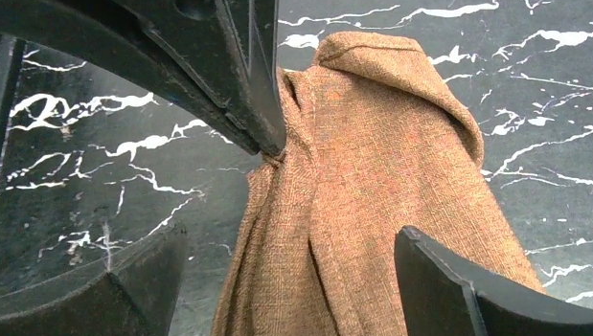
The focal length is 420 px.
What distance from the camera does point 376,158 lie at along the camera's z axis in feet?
0.669

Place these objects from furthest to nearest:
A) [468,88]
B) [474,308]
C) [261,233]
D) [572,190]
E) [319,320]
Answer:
[468,88], [572,190], [319,320], [261,233], [474,308]

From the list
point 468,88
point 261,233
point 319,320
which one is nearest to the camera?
point 261,233

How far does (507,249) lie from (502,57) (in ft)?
0.429

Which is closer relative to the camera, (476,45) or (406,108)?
(406,108)

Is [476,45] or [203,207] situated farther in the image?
[476,45]

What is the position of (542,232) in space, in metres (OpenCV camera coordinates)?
(0.119, 0.031, 0.195)

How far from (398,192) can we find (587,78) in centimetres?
14.2

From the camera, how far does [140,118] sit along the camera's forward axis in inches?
9.83

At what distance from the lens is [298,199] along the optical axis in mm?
154

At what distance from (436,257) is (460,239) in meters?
0.081

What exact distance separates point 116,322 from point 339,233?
11.5cm

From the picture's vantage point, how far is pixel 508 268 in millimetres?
168

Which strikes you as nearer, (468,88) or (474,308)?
(474,308)

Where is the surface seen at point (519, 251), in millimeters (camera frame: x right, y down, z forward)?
(96, 36, 173)

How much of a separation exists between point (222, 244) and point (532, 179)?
161 millimetres

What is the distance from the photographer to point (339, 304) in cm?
17.4

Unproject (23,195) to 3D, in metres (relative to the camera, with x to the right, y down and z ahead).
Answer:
(-0.150, 0.016, 0.231)

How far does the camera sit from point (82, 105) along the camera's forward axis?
0.846ft

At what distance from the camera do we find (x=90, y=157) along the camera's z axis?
239 millimetres

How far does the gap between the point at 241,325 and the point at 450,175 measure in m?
0.114

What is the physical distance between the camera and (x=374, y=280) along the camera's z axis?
18.0 centimetres

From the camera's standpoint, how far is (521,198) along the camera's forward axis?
0.670ft
